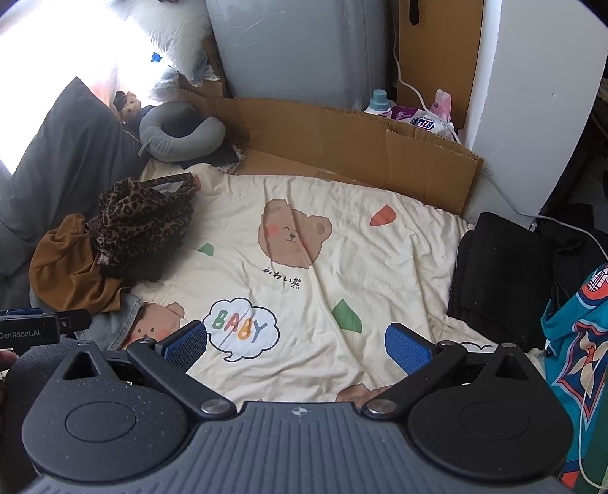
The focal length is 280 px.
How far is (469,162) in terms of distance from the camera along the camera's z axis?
493mm

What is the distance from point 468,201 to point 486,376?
25.98 inches

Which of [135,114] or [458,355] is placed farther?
[135,114]

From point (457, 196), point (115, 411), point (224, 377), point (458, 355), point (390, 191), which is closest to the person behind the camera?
point (115, 411)

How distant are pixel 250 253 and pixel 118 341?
38.7 cm

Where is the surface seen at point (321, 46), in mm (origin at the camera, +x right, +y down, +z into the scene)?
(53, -492, 540)

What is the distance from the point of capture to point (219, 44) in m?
0.64

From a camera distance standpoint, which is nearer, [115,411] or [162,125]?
[115,411]

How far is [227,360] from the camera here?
1.671 feet

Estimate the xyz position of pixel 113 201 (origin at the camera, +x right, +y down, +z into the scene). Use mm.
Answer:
(-444, -122, 558)

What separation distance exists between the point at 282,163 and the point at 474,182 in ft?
1.84

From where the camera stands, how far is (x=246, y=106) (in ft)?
2.54

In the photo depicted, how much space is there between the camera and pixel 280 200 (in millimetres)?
721

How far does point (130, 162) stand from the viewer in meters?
0.73

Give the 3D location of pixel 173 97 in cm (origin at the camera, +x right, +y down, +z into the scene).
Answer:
(-42.5, -52.6, 78.0)

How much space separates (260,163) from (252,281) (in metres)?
0.43

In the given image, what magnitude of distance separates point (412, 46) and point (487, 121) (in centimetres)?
38.8

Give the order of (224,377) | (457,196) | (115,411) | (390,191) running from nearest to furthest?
1. (115,411)
2. (224,377)
3. (457,196)
4. (390,191)

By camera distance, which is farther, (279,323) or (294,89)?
(294,89)

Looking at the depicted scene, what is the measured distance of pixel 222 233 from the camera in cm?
68.9

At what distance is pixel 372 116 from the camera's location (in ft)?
1.94

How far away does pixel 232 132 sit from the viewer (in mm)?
884

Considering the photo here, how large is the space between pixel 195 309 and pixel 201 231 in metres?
0.21
